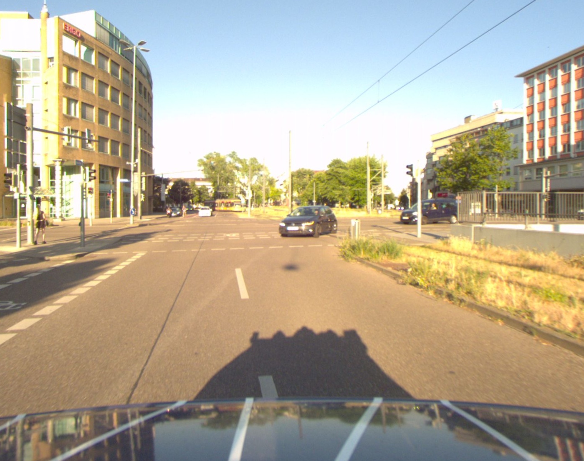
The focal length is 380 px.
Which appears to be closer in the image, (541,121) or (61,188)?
(61,188)

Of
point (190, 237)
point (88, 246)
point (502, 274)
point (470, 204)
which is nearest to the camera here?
point (502, 274)

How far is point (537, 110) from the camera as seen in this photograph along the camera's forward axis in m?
61.8

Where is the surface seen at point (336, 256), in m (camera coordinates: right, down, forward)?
(1.27, 0.77, 12.04)

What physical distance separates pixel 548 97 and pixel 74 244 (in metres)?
67.3

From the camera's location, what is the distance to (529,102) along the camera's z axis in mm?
63498

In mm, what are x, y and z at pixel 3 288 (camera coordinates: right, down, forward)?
(-6496, 1307, 7896)

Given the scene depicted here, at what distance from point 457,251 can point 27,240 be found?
20.1 m

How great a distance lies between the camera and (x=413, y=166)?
54.4 ft

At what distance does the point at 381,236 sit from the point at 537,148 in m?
55.4

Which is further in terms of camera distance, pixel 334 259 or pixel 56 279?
pixel 334 259

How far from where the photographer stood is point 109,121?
46.0 metres

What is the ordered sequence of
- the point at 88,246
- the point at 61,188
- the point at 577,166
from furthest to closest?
the point at 577,166 → the point at 61,188 → the point at 88,246

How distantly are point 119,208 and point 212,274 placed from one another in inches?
1807

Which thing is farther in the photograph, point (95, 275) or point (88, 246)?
point (88, 246)

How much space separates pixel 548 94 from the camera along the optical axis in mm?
59620

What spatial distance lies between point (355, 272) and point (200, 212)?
47.7m

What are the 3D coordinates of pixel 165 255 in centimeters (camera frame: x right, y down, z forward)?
(-440, 86, 1268)

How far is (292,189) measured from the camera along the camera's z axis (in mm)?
53989

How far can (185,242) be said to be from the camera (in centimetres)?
1647

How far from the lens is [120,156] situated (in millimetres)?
48614

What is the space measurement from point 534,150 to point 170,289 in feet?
229

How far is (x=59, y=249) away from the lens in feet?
48.3
